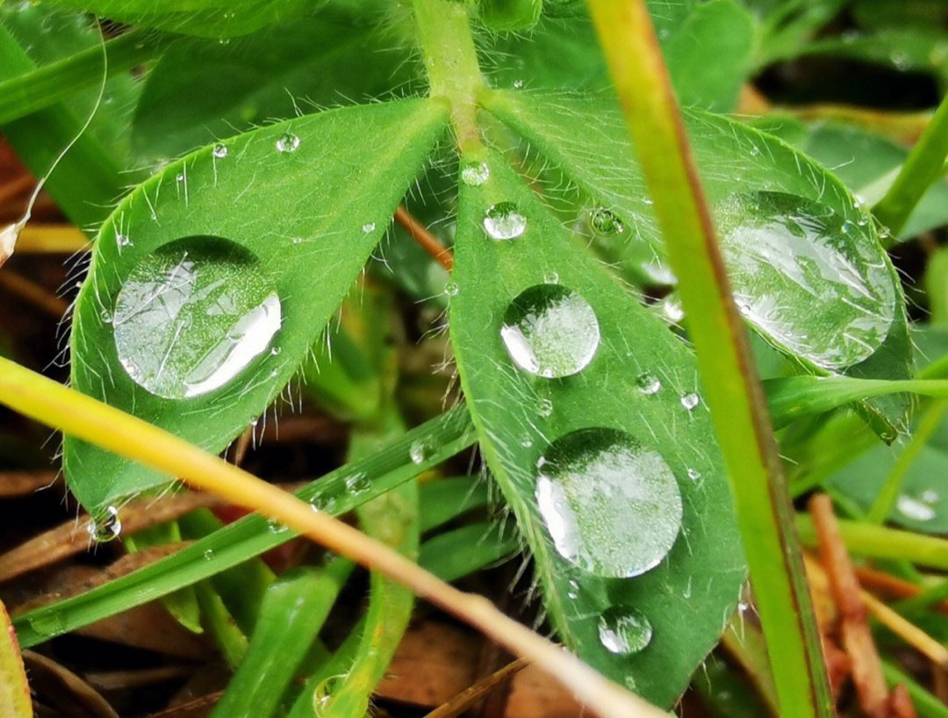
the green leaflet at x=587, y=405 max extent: 0.014 m
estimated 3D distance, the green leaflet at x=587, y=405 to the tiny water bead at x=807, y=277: 0.007 m
